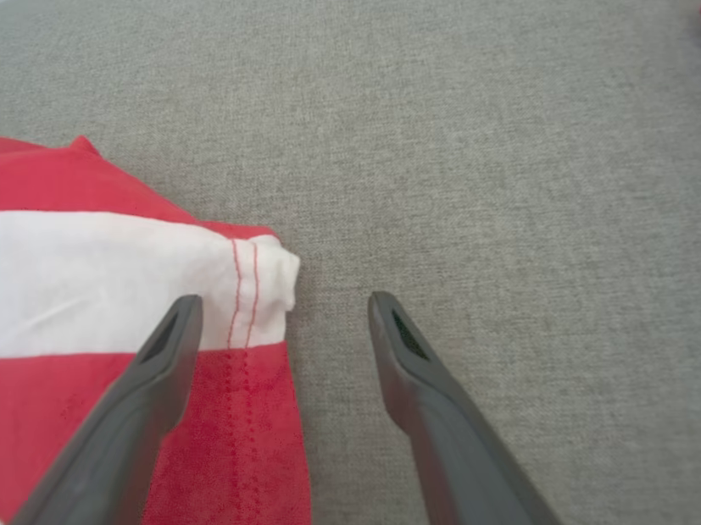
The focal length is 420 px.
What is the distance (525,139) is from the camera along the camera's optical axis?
0.15 metres

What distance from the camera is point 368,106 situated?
6.60 inches

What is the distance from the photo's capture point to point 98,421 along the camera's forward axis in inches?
2.56

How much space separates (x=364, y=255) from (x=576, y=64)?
110mm

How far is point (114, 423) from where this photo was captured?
0.214 ft

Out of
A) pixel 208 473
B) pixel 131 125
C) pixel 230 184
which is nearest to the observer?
pixel 208 473

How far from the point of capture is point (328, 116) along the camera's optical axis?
0.549 ft

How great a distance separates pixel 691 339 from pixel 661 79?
9.7cm

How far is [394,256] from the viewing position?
139 mm

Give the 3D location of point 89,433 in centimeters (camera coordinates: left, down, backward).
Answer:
(4.4, 2.9, -6.2)

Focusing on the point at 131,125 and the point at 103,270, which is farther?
the point at 131,125

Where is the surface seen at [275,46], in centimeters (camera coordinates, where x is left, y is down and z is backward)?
(3.5, -9.9, -19.1)

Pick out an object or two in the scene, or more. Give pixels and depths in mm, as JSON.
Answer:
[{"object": "hem", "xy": [257, 297], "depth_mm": 110}]

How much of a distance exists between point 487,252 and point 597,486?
0.07m

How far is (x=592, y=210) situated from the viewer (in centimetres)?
14.1

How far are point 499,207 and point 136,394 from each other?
122 mm

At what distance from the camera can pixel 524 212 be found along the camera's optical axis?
142mm

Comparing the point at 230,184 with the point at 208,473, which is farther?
the point at 230,184
